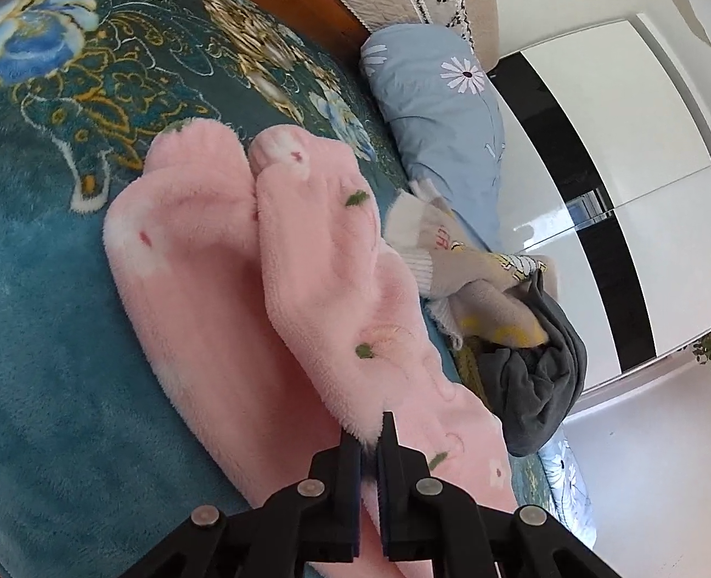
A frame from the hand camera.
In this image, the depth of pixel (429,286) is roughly 38.5cm.
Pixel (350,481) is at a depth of 7.7cm.
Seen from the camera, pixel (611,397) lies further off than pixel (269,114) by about 260.6cm.
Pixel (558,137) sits 152.9cm from the camera.
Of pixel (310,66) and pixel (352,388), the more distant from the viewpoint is pixel (310,66).
